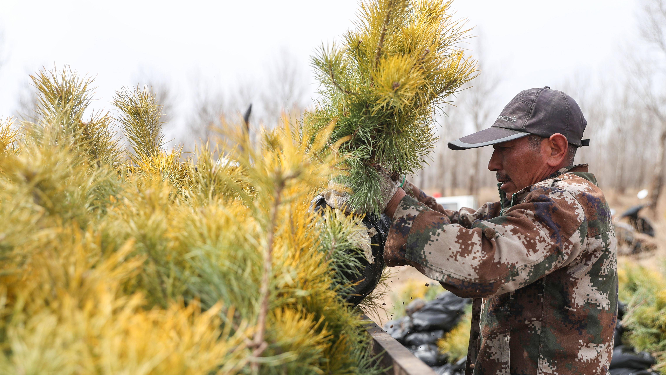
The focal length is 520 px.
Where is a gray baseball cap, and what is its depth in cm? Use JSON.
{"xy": [531, 120], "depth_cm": 115.3}
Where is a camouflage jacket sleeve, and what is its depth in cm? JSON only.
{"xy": [489, 242], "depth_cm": 94.6}
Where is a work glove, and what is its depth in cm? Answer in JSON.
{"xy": [345, 205], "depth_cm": 95.3}
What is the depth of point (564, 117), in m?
1.157
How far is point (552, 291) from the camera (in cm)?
108.7
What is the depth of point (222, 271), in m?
0.600
